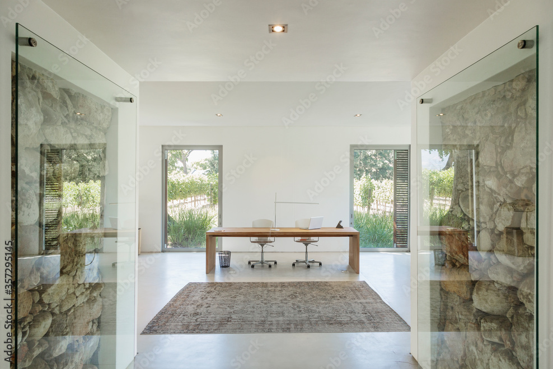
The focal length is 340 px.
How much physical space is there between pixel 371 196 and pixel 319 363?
5.36m

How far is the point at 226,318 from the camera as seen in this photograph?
3.91 metres

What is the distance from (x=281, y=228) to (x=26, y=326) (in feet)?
17.3

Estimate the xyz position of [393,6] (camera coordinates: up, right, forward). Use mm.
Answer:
(1001, 657, 1935)

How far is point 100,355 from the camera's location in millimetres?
2381

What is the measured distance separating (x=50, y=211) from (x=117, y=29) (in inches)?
47.8

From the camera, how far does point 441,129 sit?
8.23ft

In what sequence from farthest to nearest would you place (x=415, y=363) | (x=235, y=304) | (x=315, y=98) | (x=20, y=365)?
1. (x=315, y=98)
2. (x=235, y=304)
3. (x=415, y=363)
4. (x=20, y=365)

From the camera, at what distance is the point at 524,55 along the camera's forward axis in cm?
169

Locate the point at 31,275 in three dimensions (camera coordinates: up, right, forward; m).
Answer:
(-0.46, -1.22, 1.71)

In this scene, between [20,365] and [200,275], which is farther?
[200,275]

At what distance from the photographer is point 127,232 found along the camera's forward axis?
2851 mm

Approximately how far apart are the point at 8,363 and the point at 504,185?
102 inches

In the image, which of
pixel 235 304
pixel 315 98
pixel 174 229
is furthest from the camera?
pixel 174 229

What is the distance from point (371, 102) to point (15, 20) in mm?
4631

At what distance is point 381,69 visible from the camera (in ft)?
9.89

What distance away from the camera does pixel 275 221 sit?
24.0 ft

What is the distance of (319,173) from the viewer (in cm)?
777

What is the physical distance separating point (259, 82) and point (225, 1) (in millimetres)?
2448

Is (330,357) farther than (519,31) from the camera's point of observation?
Yes

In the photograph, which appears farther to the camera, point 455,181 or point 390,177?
point 390,177

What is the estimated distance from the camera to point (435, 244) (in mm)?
2635

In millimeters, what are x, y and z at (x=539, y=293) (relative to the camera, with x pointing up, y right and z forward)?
(-513, 1238, 1617)
